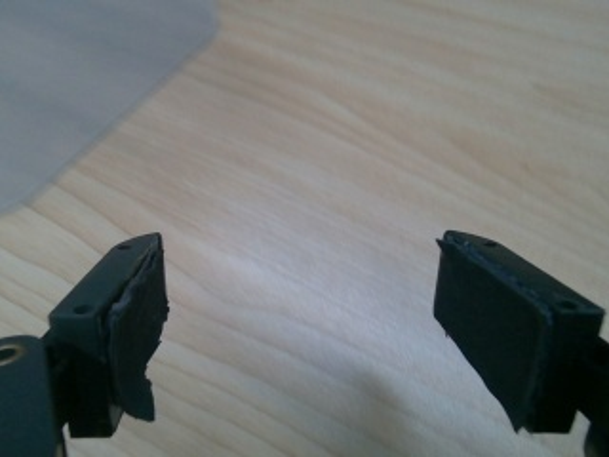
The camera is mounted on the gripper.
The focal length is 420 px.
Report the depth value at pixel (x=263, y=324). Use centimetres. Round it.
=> 14 centimetres.
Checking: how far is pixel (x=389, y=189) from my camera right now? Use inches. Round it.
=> 7 inches.
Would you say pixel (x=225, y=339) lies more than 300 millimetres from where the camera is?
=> No.
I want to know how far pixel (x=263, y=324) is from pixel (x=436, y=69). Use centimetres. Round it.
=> 16 centimetres.
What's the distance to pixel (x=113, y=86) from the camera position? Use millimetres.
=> 201 millimetres.
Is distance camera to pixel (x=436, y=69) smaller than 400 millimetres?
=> Yes.
